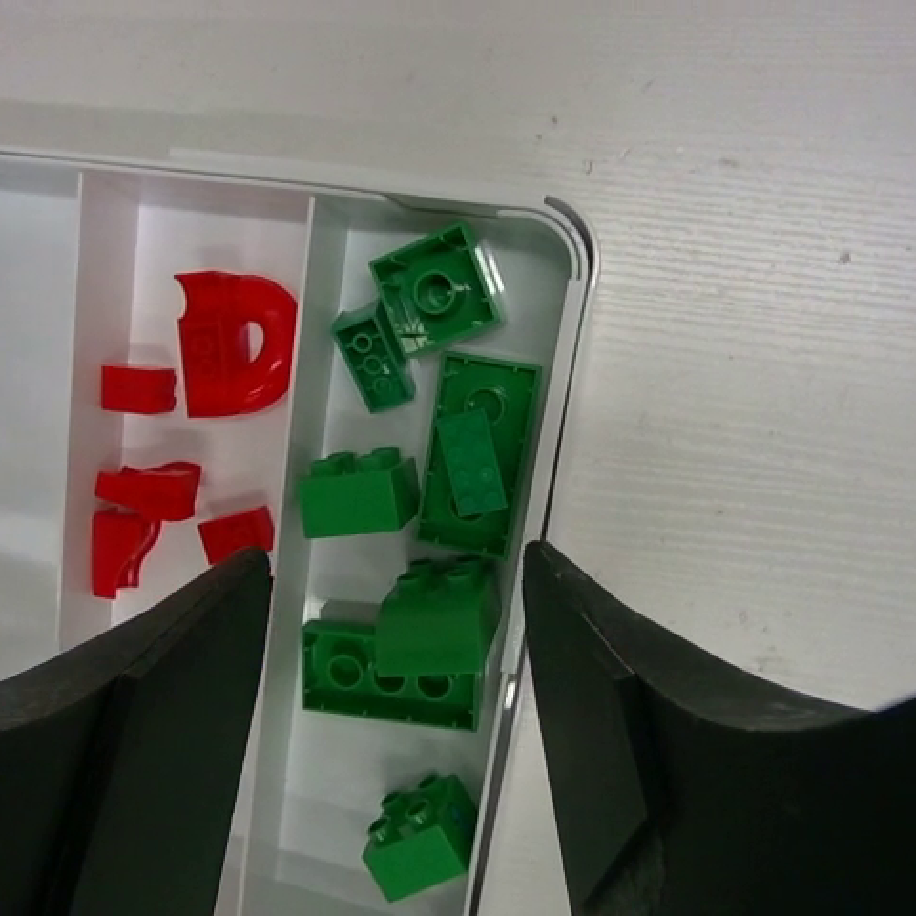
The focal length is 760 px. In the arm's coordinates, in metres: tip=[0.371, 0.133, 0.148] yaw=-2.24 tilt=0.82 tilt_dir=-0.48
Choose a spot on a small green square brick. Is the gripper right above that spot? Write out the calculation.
Small green square brick: at (462, 434)
Spot straight below the gripper: (463, 504)
Error right in the picture ≈ 0.000 m
Error up in the picture ≈ 0.021 m
Picture right, in the arm's axes = (cos(yaw), sin(yaw)) = (cos(-2.24), sin(-2.24)) = (-0.620, -0.784)
Picture up, in the arm's axes = (-sin(yaw), cos(yaw)) = (0.784, -0.620)
Move = error right · picture right + error up · picture up = 0.000 · (-0.620, -0.784) + 0.021 · (0.784, -0.620) = (0.016, -0.013) m
Goal = tip + move = (0.371, 0.133) + (0.016, -0.013) = (0.387, 0.120) m
Length of the move = √(0.016² + (-0.013)²) = 0.021 m
Lined up (within 0.02 m)? 0.021 ≥ 0.02, so no
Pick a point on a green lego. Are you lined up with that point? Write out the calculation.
Green lego: at (437, 285)
Spot straight below the gripper: (463, 504)
Error right in the picture ≈ -0.009 m
Error up in the picture ≈ 0.068 m
Picture right, in the arm's axes = (cos(yaw), sin(yaw)) = (cos(-2.24), sin(-2.24)) = (-0.620, -0.784)
Picture up, in the arm's axes = (-sin(yaw), cos(yaw)) = (0.784, -0.620)
Move = error right · picture right + error up · picture up = -0.009 · (-0.620, -0.784) + 0.068 · (0.784, -0.620) = (0.059, -0.035) m
Goal = tip + move = (0.371, 0.133) + (0.059, -0.035) = (0.430, 0.098) m
Length of the move = √(0.059² + (-0.035)²) = 0.069 m
Lined up (within 0.02 m)? 0.069 ≥ 0.02, so no
